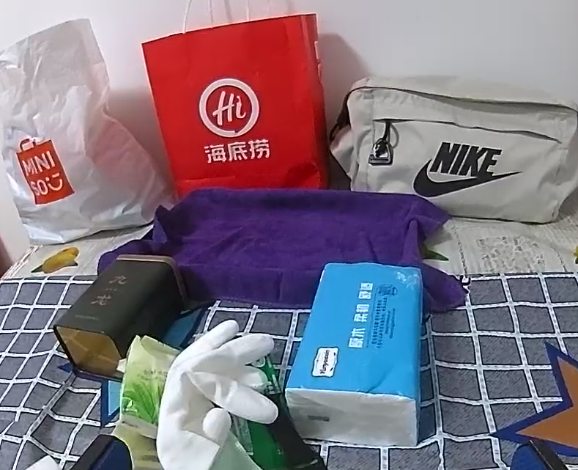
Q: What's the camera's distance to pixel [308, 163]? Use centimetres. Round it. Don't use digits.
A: sixty-three centimetres
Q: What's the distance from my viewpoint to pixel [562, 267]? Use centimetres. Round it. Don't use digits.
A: forty-five centimetres
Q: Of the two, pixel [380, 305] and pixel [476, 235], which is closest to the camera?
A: pixel [380, 305]
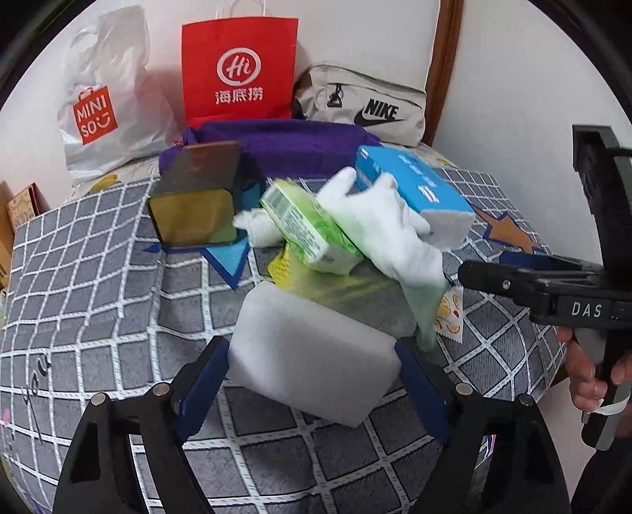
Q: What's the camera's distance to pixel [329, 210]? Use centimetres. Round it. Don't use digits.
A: eighteen centimetres
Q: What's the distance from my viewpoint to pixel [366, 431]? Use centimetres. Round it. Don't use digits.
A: thirteen centimetres
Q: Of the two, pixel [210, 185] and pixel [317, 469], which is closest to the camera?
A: pixel [317, 469]
